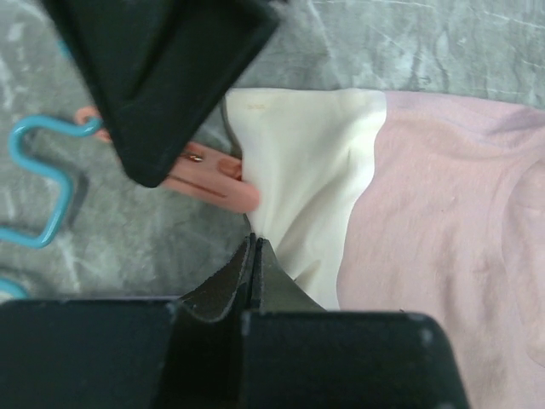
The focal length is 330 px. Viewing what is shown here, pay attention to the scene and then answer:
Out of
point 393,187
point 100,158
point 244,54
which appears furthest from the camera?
point 393,187

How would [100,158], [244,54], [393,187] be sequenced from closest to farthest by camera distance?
[244,54], [100,158], [393,187]

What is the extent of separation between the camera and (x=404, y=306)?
170 mm

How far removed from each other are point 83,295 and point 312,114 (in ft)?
0.431

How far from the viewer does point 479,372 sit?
176 millimetres

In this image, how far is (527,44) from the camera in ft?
0.616

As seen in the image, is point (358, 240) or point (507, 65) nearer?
point (358, 240)

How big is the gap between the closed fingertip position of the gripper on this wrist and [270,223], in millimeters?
13

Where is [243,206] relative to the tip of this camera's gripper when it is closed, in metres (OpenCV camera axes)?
(-0.007, -0.018, 0.003)

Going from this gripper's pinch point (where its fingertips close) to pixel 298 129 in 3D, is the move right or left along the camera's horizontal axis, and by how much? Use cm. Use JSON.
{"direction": "right", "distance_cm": 1.9}

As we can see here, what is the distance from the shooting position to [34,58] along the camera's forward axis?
144 mm

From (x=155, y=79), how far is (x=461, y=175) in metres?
0.155

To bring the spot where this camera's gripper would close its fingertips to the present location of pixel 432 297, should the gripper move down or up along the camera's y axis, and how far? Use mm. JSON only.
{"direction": "down", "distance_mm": 30}

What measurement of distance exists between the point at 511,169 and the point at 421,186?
0.182 ft

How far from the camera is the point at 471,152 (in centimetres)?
17.3

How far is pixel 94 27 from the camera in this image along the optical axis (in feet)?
0.297

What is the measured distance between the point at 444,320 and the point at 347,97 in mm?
127

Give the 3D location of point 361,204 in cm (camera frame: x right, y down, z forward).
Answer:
(4.4, -0.1, 16.3)

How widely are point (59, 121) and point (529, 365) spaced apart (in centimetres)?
26.2

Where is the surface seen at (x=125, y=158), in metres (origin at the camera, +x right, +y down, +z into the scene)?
(-0.052, -0.017, 0.119)

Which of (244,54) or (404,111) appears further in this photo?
(404,111)

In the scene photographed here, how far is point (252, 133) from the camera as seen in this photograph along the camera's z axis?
0.156 meters

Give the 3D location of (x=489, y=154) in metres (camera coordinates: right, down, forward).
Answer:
(0.115, -0.027, 0.175)

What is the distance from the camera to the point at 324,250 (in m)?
0.158

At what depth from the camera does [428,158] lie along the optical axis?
0.170 meters

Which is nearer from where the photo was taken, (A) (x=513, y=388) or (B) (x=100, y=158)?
(B) (x=100, y=158)
